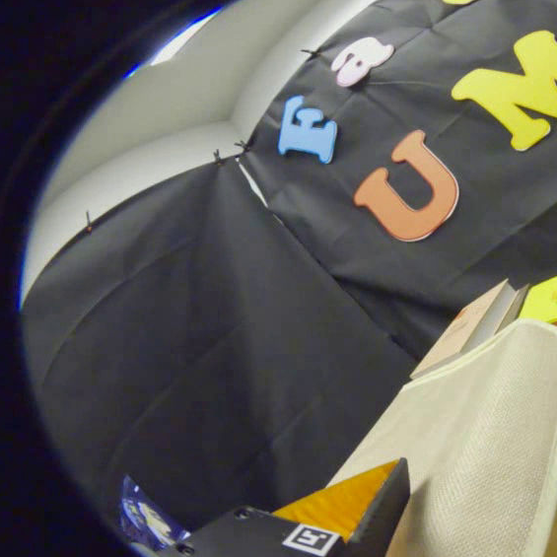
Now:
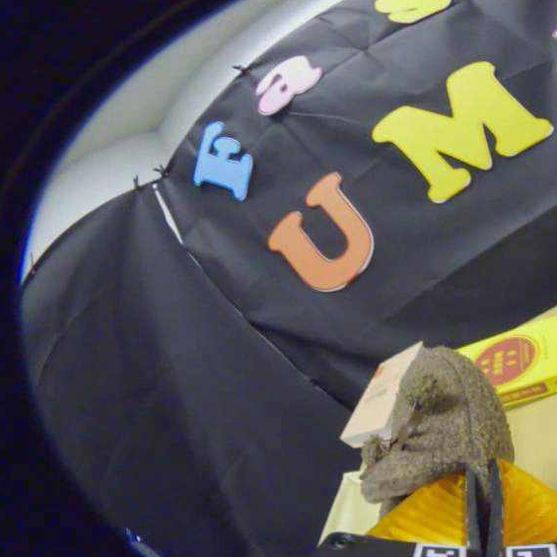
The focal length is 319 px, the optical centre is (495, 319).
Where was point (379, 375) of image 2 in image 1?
[459, 316]
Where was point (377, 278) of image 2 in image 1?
[462, 225]
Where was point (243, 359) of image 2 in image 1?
[318, 312]
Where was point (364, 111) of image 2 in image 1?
[440, 76]
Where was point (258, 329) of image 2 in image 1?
[339, 283]
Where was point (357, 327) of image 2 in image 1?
[440, 276]
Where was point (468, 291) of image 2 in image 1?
out of view
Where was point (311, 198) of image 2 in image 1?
[396, 154]
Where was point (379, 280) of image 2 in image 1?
[464, 227]
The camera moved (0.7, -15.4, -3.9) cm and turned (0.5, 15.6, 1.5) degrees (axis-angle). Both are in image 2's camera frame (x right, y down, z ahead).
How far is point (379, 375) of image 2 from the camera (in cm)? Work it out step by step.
In image 1: (459, 316)
Lens distortion: too large to triangulate
Depth by eye ≈ 75.3 cm
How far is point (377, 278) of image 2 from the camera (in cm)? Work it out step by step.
In image 1: (462, 225)
Lens distortion: too large to triangulate
Depth by eye ≈ 82.9 cm
